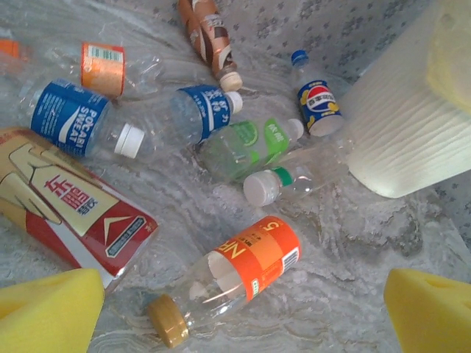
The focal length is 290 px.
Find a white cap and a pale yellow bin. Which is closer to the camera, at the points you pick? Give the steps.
White cap: at (260, 189), depth ≈ 33.4 cm
Pale yellow bin: at (405, 125), depth ≈ 40.8 cm
Comparison: 33.4 < 40.8
Answer: white cap
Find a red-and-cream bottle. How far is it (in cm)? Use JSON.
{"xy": [66, 209], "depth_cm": 20.3}
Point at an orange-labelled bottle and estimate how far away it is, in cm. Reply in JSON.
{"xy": [243, 268], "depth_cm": 25.4}
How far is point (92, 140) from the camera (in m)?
0.26
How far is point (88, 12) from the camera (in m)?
0.40
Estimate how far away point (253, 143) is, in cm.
34.0
